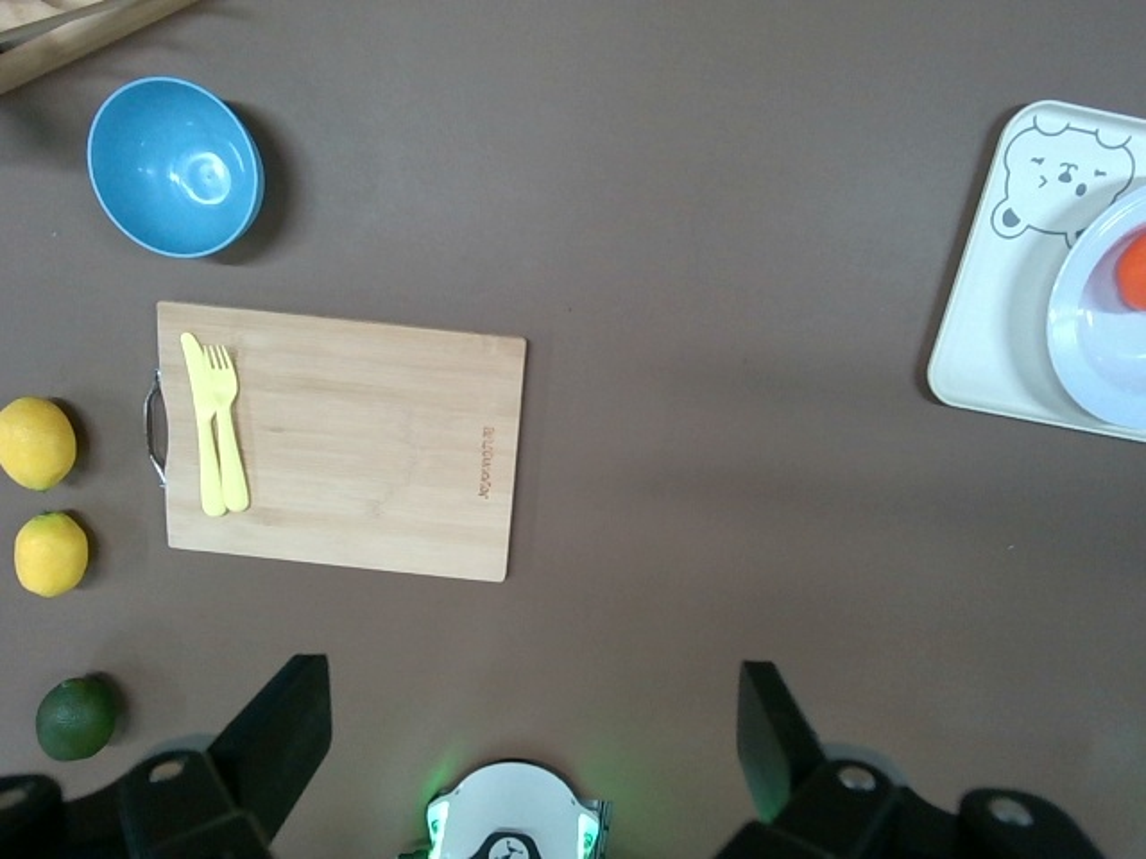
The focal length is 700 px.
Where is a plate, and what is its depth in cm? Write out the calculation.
Position in the image: (1096, 335)
Edges: (1096, 221), (1096, 416)
Span in the image = 416 - 221 = 195 px
True span ~ 17.7 cm
Depth = focal length * true span / span in the image = 700 * 17.7 / 195 = 63.5 cm
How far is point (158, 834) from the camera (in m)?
0.09
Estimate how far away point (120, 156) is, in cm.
55.8
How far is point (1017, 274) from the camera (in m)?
0.62
